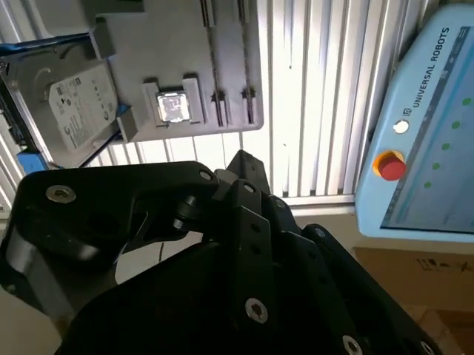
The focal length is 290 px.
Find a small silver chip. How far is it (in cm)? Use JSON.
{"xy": [173, 107], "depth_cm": 34.4}
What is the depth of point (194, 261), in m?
0.078
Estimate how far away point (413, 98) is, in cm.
32.1
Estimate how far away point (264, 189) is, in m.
0.133
